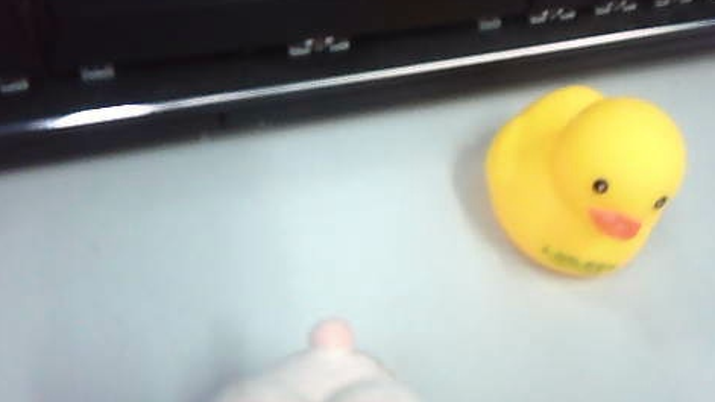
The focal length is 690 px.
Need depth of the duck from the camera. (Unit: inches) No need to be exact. 6
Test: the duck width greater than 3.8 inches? Nope
